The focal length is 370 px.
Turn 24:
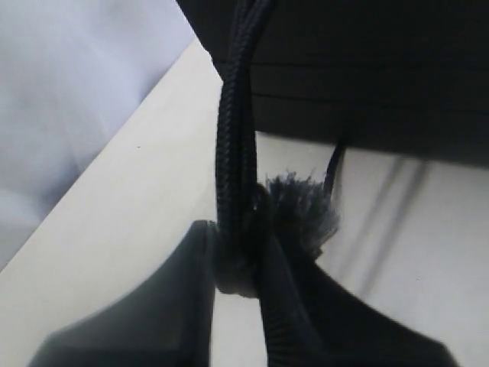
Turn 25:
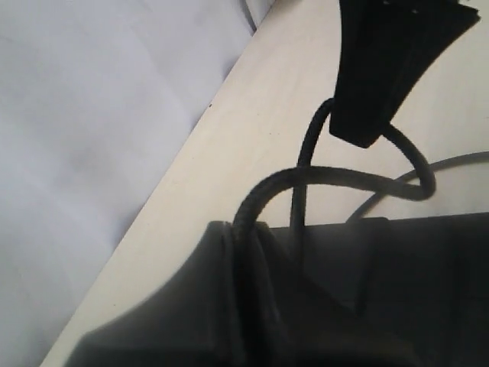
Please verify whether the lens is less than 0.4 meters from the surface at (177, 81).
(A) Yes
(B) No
(B)

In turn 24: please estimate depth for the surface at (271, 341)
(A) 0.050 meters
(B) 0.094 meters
(B)

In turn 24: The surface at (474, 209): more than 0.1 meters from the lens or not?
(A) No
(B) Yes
(B)

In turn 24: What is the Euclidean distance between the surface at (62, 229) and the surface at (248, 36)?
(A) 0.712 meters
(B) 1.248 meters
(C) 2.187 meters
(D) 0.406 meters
(D)

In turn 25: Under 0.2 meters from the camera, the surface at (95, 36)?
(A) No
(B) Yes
(A)

